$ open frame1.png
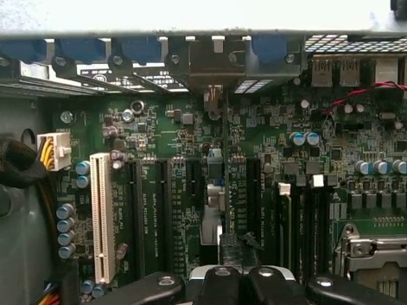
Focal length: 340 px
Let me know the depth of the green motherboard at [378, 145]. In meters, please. The green motherboard at [378, 145] is at a depth of 0.228 metres.
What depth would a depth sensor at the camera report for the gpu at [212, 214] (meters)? The depth of the gpu at [212, 214] is 0.176 metres.
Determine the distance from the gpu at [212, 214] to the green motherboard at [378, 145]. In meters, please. Measured point to point, the gpu at [212, 214] and the green motherboard at [378, 145] are 0.132 metres apart.
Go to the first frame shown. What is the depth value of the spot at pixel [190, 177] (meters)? The z-distance from the camera to the spot at pixel [190, 177] is 0.231 metres.
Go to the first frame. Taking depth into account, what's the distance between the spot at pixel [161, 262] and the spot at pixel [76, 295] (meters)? Measured in 3D, the distance from the spot at pixel [161, 262] to the spot at pixel [76, 295] is 0.059 metres.
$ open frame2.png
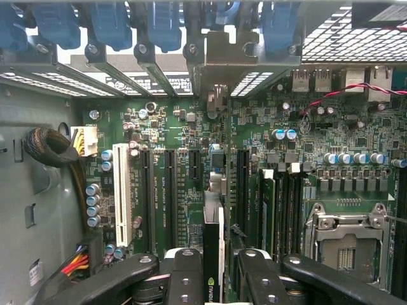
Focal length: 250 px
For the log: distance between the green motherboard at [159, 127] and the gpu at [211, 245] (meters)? From the green motherboard at [159, 127] to the gpu at [211, 245] it is 0.121 metres.
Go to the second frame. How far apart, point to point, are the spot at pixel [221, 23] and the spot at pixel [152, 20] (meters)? Measured in 3D, the distance from the spot at pixel [221, 23] to the spot at pixel [152, 20] is 0.026 metres.
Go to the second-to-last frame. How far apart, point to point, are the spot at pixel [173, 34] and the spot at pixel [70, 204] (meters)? The actual distance between the spot at pixel [173, 34] and the spot at pixel [70, 204] is close to 0.191 metres.
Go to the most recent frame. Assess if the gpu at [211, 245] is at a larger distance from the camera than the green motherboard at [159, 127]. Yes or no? no
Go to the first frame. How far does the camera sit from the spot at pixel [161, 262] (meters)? Measured from the camera, the spot at pixel [161, 262] is 0.241 metres away.
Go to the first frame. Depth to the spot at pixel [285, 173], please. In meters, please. Looking through the camera, the spot at pixel [285, 173] is about 0.229 metres away.
